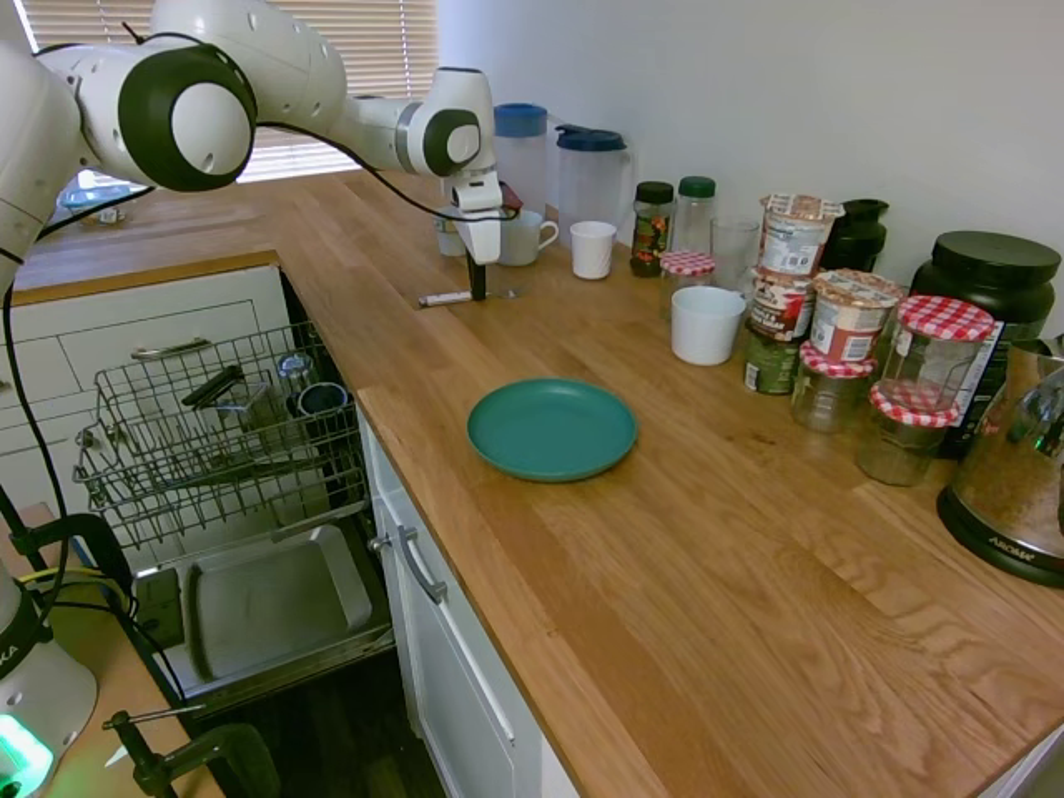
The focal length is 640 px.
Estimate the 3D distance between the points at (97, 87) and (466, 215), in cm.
49.5
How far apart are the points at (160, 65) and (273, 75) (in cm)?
13.1
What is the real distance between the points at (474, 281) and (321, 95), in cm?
44.4
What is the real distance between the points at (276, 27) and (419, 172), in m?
0.291
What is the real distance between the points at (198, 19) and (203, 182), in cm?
14.5
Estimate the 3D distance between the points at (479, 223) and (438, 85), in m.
0.185
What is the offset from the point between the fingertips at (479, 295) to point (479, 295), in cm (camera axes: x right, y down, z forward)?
0.1, 0.2, -1.1
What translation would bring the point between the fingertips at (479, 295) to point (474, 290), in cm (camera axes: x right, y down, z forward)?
-0.7, -0.5, -2.1
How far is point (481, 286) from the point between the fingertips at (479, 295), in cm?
2.5
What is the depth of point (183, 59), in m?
0.483
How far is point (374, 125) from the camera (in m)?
0.848
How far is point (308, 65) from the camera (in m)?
0.612
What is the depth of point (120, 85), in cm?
47.2
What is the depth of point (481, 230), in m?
0.923
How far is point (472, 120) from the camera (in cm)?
85.7
